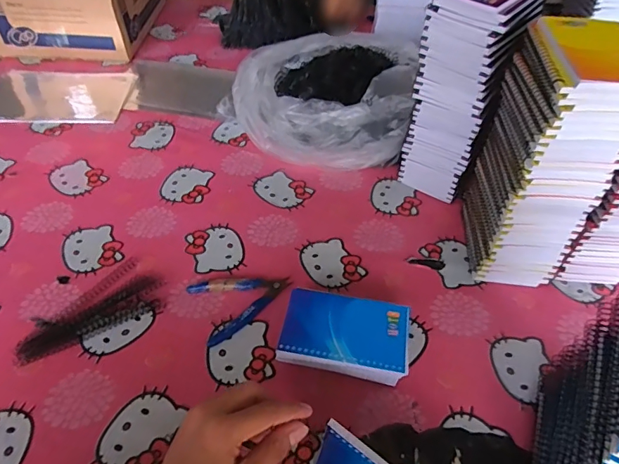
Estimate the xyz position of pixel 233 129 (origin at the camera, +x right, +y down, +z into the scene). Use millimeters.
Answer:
(-134, -182, 814)

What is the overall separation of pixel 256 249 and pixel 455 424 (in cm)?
31.9

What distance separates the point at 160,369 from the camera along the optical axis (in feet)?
1.641

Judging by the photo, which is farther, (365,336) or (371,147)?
(371,147)

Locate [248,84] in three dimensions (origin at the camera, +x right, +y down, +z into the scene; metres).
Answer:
(-0.103, -0.249, 0.775)

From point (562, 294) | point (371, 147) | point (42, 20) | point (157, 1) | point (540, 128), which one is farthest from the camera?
point (157, 1)

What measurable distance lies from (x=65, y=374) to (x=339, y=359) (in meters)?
0.294

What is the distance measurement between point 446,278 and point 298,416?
0.982ft

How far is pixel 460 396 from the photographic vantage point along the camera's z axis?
487 millimetres

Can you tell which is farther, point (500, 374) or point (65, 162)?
point (65, 162)

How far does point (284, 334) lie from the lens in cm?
48.0

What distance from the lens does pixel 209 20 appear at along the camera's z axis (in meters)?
1.129

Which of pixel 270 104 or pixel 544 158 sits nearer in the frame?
pixel 544 158

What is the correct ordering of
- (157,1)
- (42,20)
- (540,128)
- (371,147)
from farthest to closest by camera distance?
1. (157,1)
2. (42,20)
3. (371,147)
4. (540,128)

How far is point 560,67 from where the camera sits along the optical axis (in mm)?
408

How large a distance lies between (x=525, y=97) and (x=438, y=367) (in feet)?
0.997

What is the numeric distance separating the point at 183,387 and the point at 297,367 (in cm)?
12.3

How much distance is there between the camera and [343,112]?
27.54 inches

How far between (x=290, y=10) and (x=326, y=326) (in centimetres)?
79.6

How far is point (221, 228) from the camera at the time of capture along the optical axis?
648mm

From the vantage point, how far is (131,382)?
0.489m

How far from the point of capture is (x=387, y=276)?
591 mm

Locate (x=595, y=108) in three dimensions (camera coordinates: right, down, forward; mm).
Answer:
(253, -109, 406)
